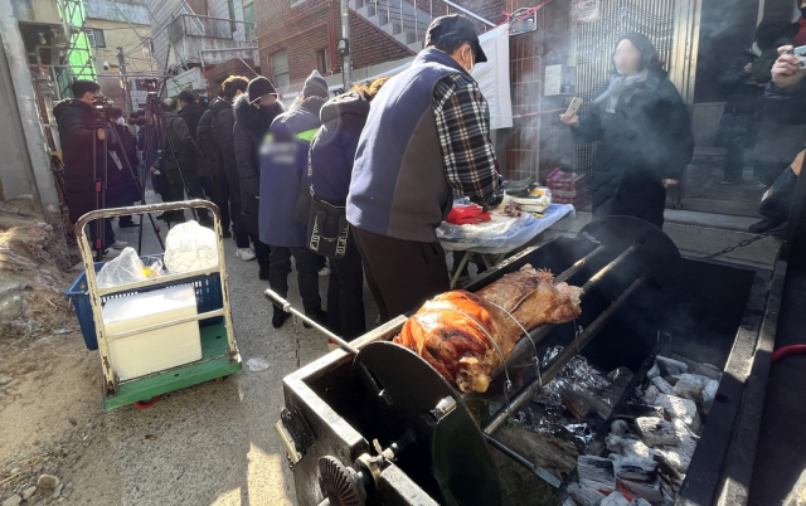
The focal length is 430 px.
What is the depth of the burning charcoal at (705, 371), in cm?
295.1
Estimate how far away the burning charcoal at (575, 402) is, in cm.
265.4
